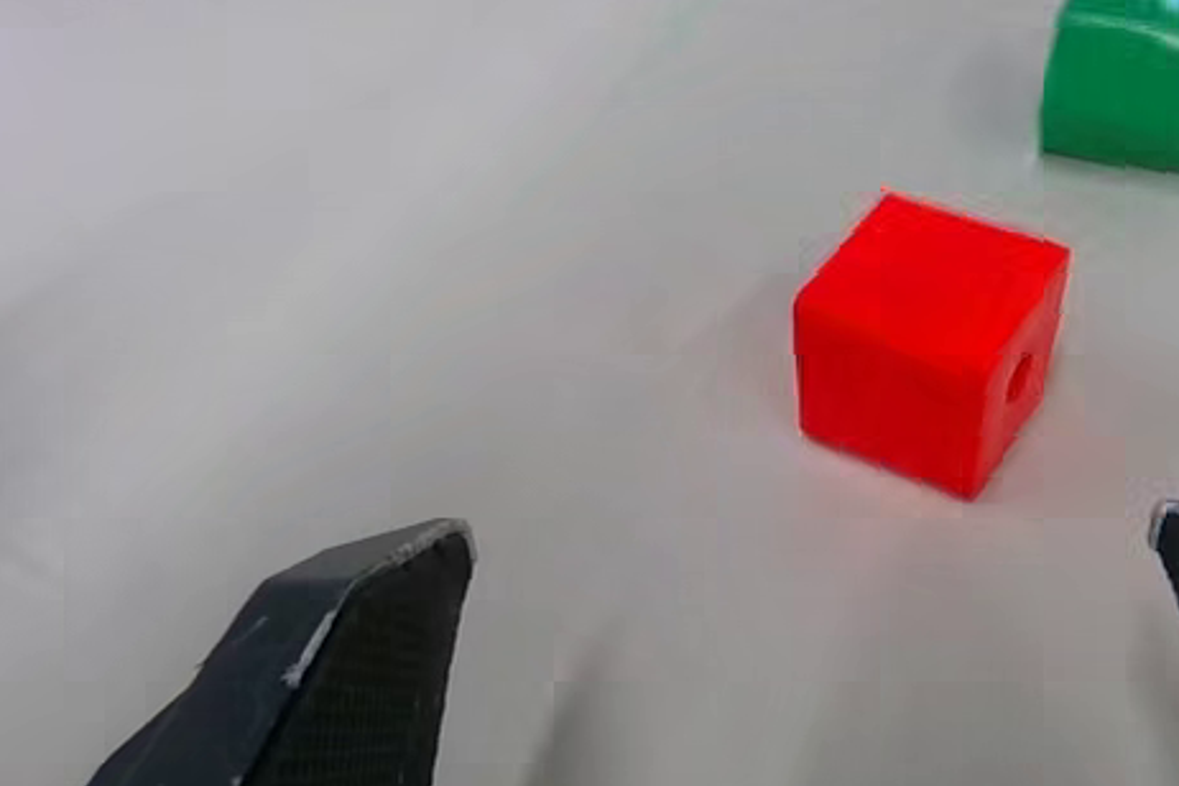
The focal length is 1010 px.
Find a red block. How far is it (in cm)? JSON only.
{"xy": [932, 340], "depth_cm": 13.4}
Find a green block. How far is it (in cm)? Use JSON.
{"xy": [1139, 70], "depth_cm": 18.0}
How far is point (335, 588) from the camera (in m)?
0.075
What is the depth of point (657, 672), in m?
0.133
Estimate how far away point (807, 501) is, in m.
0.150
